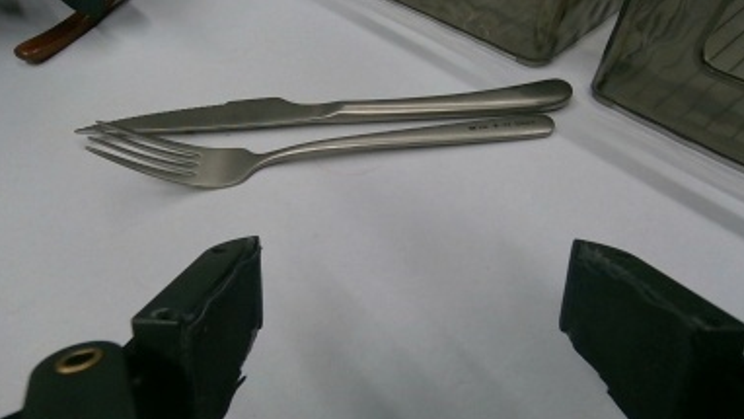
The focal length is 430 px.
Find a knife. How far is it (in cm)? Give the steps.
Location: (544, 96)
Opposite edges: (114, 123), (570, 95)
Size in the image = √((570 − 114)² + (123 − 95)²) = 457 px
Real size ≈ 21.7 cm
Depth = focal length × real size ÷ size in the image = 430 × 21.7 ÷ 457 = 20.4 cm
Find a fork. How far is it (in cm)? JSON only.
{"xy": [201, 166], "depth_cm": 18.7}
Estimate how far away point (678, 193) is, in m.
0.159
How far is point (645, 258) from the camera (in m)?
0.145
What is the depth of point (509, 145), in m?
0.181
